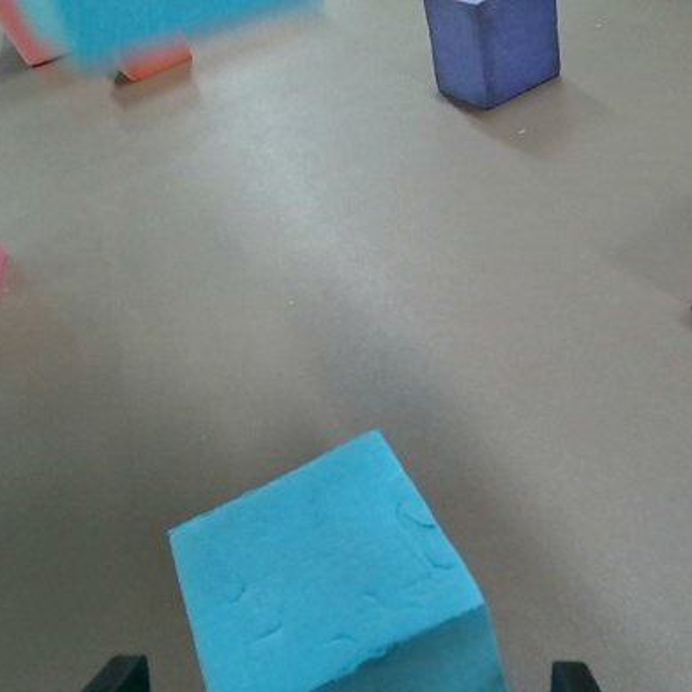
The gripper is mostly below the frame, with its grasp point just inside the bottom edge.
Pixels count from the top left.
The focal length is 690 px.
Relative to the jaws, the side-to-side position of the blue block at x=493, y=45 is 6.9 cm to the right.
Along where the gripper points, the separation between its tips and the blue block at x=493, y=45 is 28.0 cm.
